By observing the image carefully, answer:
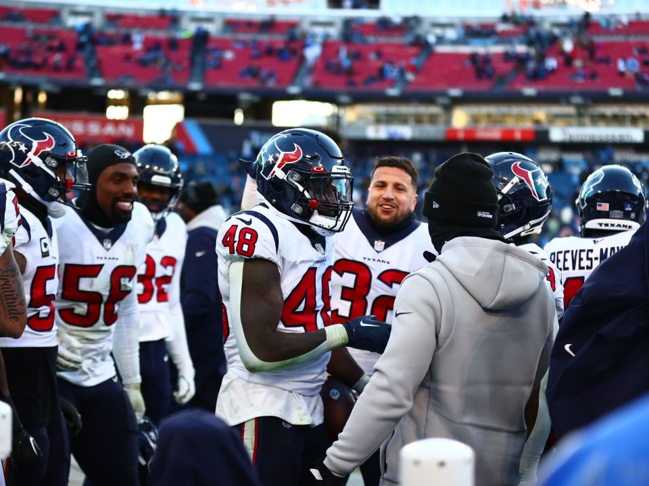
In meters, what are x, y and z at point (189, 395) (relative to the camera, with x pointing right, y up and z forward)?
(-0.95, -1.08, 6.45)

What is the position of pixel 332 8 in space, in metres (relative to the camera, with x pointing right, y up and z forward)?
(0.42, 11.63, 45.35)

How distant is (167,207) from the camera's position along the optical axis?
6621 millimetres

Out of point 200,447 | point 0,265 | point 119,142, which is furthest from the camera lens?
point 119,142

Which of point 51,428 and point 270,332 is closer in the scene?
point 270,332

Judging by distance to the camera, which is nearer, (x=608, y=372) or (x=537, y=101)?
(x=608, y=372)

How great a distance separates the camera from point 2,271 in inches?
146

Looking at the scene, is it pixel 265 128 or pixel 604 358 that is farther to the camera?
pixel 265 128

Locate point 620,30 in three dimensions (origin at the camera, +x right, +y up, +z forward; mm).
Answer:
(13093, 9421, 40616)

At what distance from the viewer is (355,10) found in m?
44.0

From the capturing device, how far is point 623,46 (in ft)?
131

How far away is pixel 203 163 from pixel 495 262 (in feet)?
107

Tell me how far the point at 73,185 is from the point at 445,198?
2.33 metres

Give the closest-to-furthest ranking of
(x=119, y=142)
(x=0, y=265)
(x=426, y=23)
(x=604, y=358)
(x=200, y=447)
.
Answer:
1. (x=200, y=447)
2. (x=604, y=358)
3. (x=0, y=265)
4. (x=119, y=142)
5. (x=426, y=23)

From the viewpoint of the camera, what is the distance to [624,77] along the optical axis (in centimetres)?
3833

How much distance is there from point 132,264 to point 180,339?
1.44 meters

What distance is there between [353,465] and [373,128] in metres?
36.8

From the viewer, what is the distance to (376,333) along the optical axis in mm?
3477

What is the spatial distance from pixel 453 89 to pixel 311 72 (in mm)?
6183

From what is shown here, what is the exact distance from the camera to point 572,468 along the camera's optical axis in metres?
1.19

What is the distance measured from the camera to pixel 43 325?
14.3ft

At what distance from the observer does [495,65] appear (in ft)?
130

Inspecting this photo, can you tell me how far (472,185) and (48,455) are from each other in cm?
249
